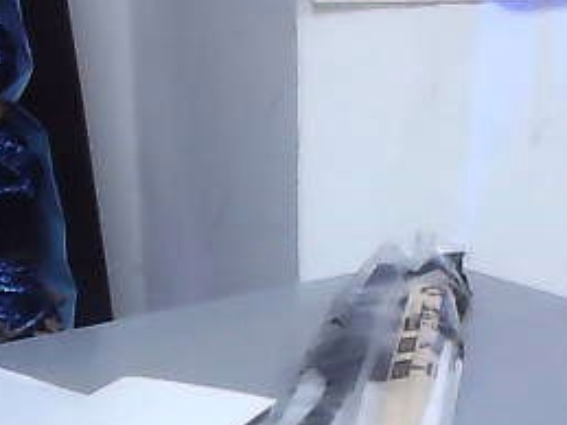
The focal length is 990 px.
Input: i need the depth for the point at column 202, row 169
Output: Approx. 63.8 centimetres
Input: What's the camera's distance to the point at column 480, row 97?
Output: Approx. 63.0 centimetres
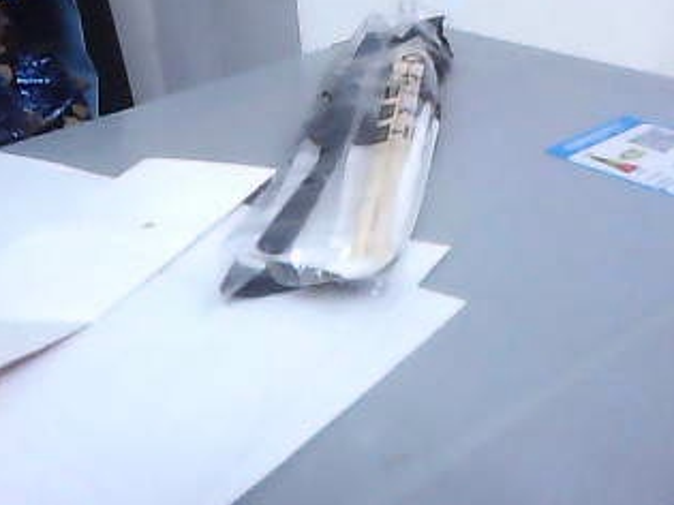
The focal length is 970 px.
Input: i need the depth for the point at column 426, row 497
Output: Approx. 19.4 centimetres
Input: What's the camera's distance to the point at column 595, row 82?
Output: Approx. 39.0 centimetres
